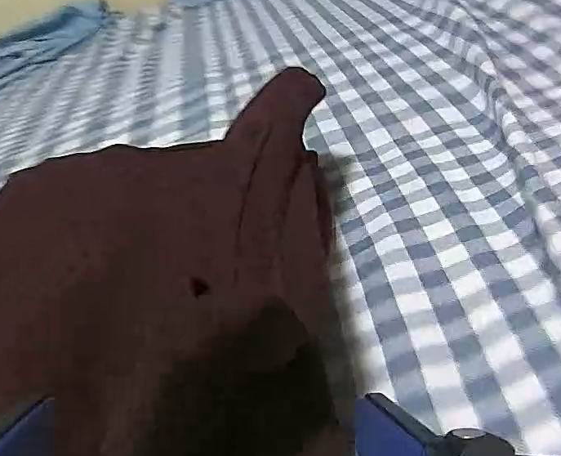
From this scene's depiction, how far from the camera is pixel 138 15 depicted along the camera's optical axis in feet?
4.11

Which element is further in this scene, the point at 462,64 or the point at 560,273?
the point at 462,64

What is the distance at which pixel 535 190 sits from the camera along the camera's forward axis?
0.31 metres

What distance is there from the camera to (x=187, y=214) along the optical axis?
37.7 cm

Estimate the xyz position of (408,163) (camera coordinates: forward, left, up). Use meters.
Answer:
(0.406, -0.087, 0.043)

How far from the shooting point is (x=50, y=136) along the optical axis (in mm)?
731

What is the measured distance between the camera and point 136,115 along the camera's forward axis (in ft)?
2.22

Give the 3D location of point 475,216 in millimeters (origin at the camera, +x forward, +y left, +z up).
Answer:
(338, -112, 7)

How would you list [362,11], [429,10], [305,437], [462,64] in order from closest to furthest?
[305,437] < [462,64] < [429,10] < [362,11]

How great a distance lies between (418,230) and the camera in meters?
0.34

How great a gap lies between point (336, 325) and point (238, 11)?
2.550 ft

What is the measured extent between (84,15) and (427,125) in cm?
102.9

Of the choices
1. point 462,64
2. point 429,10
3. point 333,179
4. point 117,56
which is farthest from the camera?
point 117,56

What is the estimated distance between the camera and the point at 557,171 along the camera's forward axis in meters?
0.35

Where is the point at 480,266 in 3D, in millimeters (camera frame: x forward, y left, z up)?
(303, -104, -19)

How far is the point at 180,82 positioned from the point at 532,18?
413 millimetres

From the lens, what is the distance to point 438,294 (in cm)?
29.6

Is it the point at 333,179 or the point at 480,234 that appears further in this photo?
the point at 333,179

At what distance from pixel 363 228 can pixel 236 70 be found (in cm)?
39.0

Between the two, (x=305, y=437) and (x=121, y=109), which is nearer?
(x=305, y=437)

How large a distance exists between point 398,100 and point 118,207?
0.24 metres

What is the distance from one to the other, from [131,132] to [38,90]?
457 mm

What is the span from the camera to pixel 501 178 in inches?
14.08
